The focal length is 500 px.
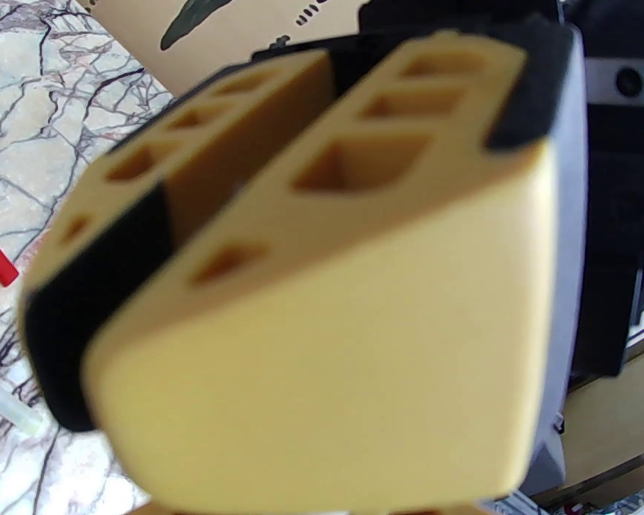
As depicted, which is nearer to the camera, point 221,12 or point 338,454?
point 338,454

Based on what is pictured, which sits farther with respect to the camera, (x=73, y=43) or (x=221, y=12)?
(x=221, y=12)

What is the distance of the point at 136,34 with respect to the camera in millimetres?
560

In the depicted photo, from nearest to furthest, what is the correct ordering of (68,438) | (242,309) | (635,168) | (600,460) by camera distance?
(242,309)
(635,168)
(68,438)
(600,460)

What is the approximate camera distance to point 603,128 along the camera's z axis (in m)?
0.077

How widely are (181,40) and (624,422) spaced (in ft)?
10.808

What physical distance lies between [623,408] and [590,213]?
3.405 metres

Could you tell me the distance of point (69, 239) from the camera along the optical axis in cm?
4.4

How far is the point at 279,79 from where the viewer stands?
0.216 ft

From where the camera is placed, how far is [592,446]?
2.680 meters

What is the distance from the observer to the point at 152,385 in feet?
0.106

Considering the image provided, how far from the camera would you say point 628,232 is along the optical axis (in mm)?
78

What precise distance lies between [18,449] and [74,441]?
0.042 metres

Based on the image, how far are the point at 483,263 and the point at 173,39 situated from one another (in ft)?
2.077

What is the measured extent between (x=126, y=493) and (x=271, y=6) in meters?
0.532

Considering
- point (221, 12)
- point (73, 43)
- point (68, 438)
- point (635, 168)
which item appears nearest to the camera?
point (635, 168)

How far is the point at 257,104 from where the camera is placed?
0.199 feet

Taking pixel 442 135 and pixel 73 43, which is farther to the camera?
pixel 73 43

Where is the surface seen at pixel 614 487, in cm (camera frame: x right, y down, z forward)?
(196.0, 155.4, 252.1)

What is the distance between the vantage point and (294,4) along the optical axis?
0.533 meters

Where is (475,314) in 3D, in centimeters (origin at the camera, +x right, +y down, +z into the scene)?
(1.1, 0.4, 3.5)

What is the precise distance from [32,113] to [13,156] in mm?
58

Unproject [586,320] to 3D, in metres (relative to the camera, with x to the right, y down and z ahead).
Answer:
(0.052, 0.013, 0.085)
